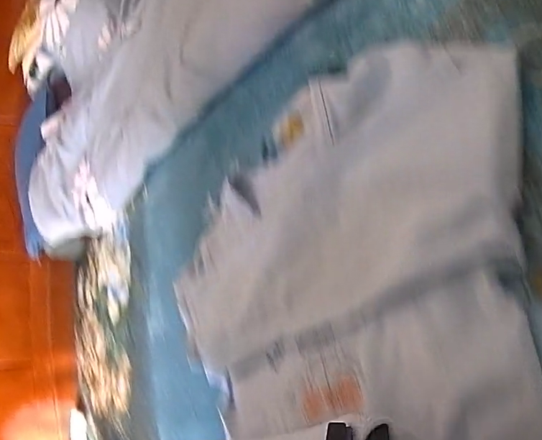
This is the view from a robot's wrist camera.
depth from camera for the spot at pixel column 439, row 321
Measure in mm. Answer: It's 219 mm away.
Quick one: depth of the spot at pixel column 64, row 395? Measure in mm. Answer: Approximately 979 mm.
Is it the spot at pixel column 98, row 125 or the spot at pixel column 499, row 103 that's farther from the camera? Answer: Probably the spot at pixel column 98, row 125.
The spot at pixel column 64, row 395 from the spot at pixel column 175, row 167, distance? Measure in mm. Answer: 766 mm or so.
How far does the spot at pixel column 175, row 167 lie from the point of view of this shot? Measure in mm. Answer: 554 mm, roughly.
